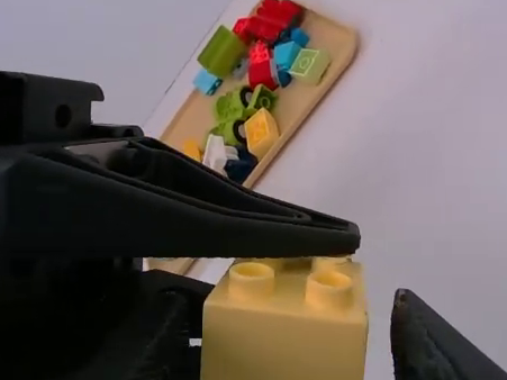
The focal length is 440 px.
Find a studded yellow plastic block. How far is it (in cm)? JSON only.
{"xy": [283, 346], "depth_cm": 8.5}
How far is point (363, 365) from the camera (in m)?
0.08
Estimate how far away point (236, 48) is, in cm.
60.0
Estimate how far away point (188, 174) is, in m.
0.13
